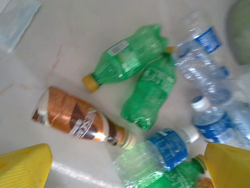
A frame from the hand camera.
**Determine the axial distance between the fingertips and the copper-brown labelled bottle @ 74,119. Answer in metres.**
0.104 metres

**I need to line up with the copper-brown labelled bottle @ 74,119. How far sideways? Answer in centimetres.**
7.1 centimetres left

